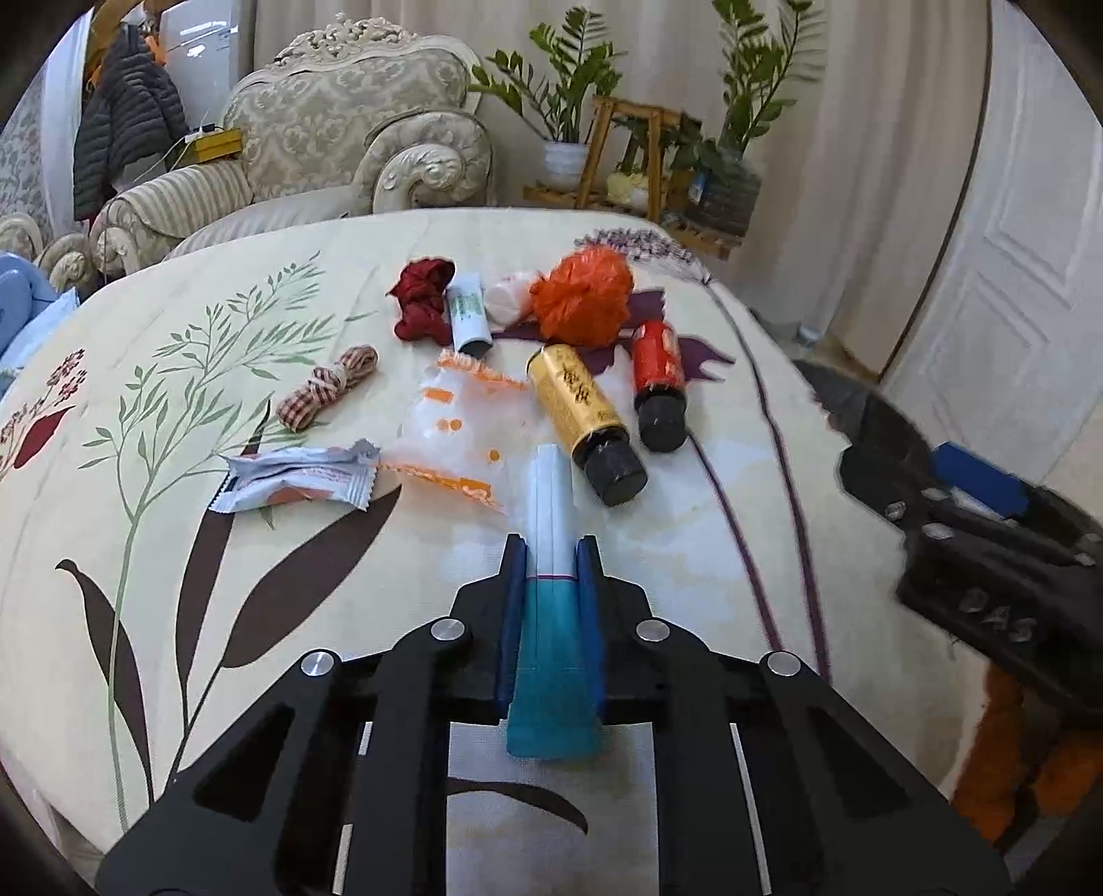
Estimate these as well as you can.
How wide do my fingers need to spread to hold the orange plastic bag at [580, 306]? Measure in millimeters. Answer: 49 mm.
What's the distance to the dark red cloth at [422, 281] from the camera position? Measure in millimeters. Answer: 215 mm.
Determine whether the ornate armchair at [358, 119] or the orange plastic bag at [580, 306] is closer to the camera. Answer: The orange plastic bag.
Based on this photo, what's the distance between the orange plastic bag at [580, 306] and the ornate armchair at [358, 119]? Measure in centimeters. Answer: 153 cm.
